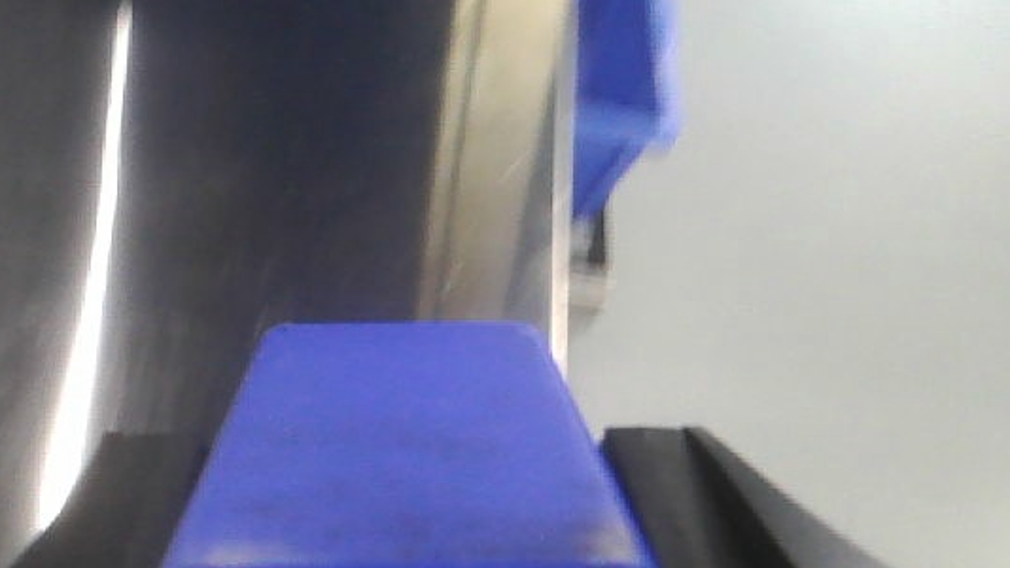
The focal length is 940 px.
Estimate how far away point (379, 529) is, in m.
0.078
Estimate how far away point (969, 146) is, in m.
1.524
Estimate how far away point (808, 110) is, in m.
1.538
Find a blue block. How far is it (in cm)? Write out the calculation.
Location: (407, 546)
Endpoints: (180, 523), (632, 523)
Size in pixels = 632 - 180 = 452 px
True size: about 3.8 cm
Depth = focal length * true size / size in pixels = 940 * 3.8 / 452 = 7.9 cm
